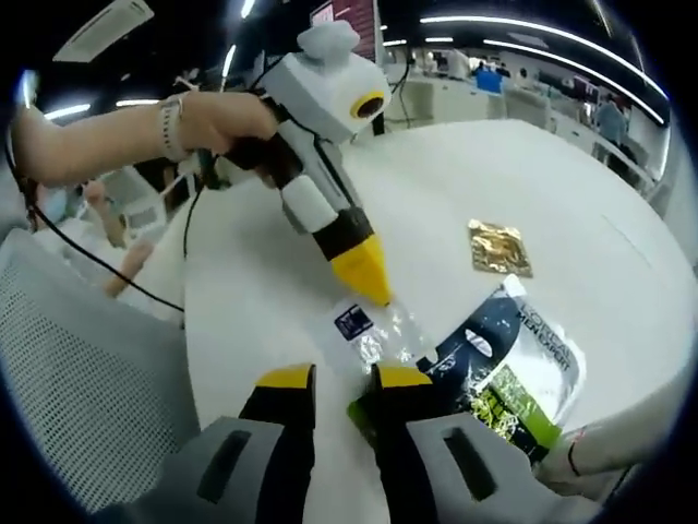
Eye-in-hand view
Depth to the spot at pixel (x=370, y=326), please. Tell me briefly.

I'd estimate 6.1 in.

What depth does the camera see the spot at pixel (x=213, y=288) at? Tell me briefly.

It's about 7.9 in away.

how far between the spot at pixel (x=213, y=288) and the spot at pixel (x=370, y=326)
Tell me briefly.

approx 6.1 in

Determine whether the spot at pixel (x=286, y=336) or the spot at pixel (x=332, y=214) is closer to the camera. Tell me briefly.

The spot at pixel (x=332, y=214) is closest.

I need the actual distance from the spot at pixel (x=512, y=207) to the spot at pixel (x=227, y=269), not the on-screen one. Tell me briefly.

Best guess: 13.2 in.

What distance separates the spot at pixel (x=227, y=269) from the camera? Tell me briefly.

The camera is 8.5 in from the spot at pixel (x=227, y=269).

